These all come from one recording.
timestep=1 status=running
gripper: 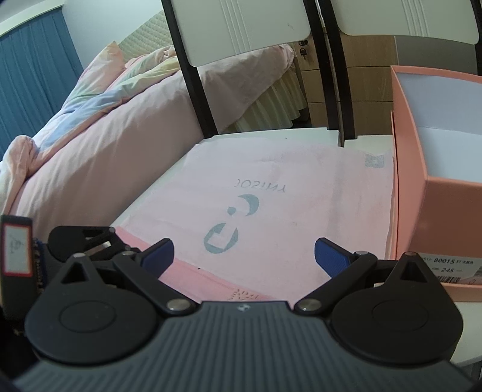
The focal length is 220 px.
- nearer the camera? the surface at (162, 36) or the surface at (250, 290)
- the surface at (250, 290)
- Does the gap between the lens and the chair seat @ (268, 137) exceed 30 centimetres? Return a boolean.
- true
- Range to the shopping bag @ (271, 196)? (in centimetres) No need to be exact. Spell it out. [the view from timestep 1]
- thirty-two centimetres
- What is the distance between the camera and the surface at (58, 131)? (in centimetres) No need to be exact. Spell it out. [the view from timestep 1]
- thirty-nine centimetres
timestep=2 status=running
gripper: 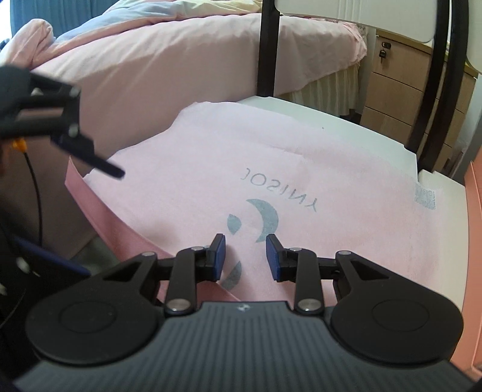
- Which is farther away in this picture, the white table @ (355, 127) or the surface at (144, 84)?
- the white table @ (355, 127)
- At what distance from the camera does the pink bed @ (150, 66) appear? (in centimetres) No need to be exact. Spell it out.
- twenty-nine centimetres
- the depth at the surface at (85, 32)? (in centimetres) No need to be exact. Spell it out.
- twenty-five centimetres
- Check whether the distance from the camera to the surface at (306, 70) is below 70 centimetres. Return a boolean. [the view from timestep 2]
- true
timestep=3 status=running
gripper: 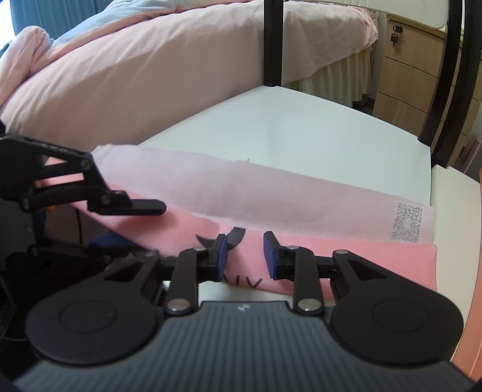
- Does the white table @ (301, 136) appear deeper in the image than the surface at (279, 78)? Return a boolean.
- false
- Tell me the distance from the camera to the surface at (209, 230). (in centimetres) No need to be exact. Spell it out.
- seventeen centimetres
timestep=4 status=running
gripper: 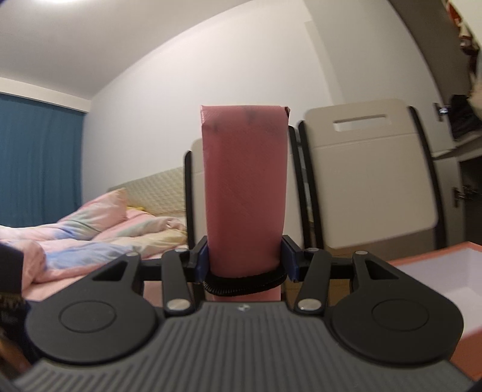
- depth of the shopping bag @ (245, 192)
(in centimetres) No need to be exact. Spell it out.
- ten centimetres
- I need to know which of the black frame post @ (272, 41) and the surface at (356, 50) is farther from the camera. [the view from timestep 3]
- the surface at (356, 50)
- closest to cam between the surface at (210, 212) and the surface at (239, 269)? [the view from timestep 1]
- the surface at (239, 269)
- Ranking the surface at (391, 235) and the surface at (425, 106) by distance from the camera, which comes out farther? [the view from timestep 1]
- the surface at (425, 106)
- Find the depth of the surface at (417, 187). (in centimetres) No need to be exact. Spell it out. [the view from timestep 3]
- twenty-one centimetres
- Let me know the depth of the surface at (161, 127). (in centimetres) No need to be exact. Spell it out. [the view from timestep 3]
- thirty-four centimetres
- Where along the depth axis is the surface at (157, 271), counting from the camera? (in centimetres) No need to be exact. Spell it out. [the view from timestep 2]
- eight centimetres
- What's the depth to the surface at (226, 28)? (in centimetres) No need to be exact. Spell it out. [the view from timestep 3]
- thirty-three centimetres
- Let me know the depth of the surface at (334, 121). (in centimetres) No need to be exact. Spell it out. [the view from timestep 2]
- thirty-seven centimetres
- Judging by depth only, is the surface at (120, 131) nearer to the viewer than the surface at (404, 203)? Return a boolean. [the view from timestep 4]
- false
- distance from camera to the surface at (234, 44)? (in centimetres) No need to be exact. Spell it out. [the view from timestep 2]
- thirty-eight centimetres
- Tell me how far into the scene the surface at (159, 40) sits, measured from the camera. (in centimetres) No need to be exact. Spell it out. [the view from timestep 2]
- twenty-nine centimetres
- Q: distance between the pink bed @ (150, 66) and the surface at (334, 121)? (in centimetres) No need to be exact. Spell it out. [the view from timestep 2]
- thirty-two centimetres
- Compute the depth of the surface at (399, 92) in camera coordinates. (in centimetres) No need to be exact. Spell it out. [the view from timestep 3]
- sixty-two centimetres
